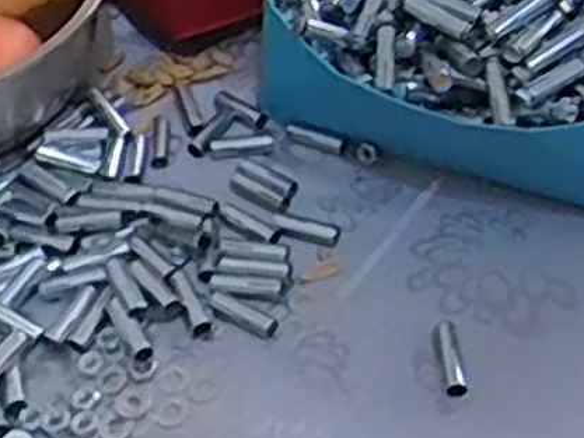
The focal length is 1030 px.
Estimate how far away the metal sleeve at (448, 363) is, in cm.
52.3
